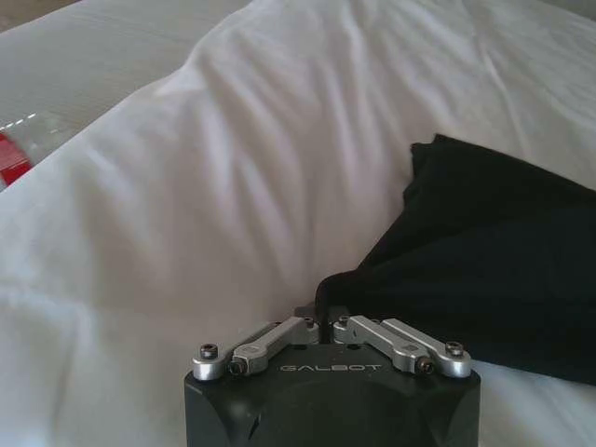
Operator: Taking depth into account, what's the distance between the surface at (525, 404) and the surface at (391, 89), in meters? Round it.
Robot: 0.34 m
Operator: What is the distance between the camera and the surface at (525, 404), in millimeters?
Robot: 191 mm
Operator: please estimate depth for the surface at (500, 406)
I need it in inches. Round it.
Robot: 7 in
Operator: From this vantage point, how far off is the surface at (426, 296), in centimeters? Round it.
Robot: 22 cm
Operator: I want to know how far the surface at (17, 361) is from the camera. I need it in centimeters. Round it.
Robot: 13 cm
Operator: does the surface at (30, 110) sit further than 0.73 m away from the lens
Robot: No
